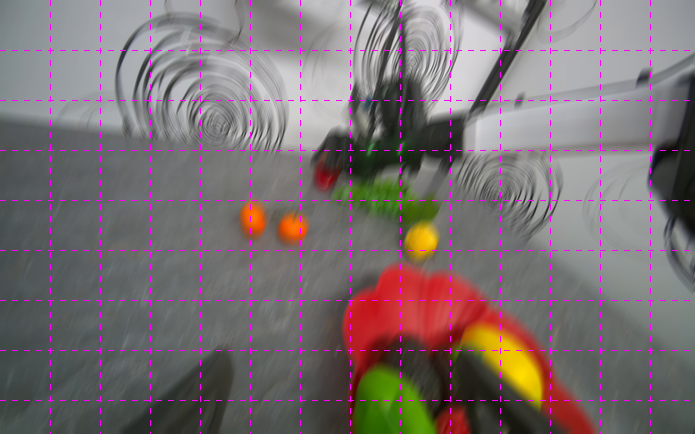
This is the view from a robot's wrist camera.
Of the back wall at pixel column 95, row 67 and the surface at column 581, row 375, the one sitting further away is the back wall at pixel column 95, row 67.
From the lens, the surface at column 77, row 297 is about twenty-three centimetres away.
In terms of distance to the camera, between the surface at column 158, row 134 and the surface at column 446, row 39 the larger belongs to the surface at column 446, row 39.
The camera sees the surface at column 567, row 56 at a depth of sixty-three centimetres.
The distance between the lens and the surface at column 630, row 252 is fifty-four centimetres.
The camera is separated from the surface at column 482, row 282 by forty-four centimetres.
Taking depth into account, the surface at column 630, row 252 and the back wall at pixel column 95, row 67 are one hundred twelve centimetres apart.
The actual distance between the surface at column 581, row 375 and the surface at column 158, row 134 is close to eighty-four centimetres.
